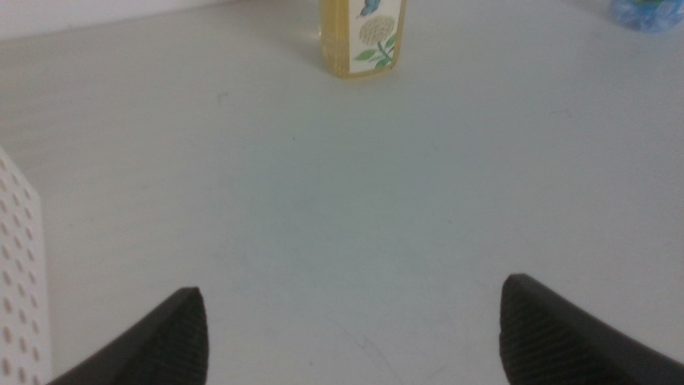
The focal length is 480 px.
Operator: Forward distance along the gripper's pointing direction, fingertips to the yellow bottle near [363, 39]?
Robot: Looks like 29 cm.
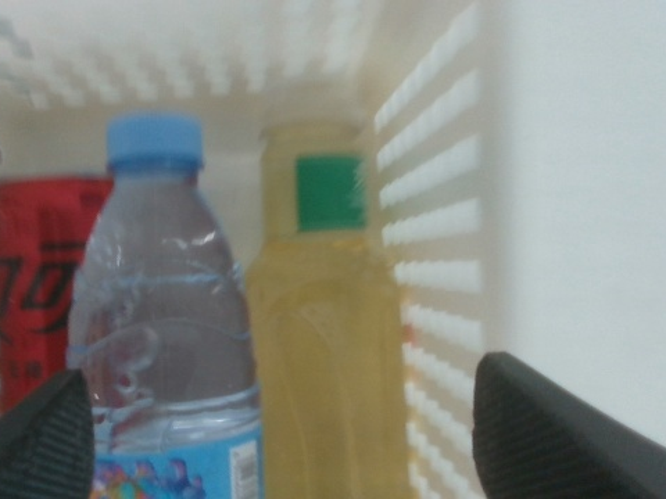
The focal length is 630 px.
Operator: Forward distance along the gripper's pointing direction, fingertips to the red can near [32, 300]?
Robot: Looks like 13 cm.
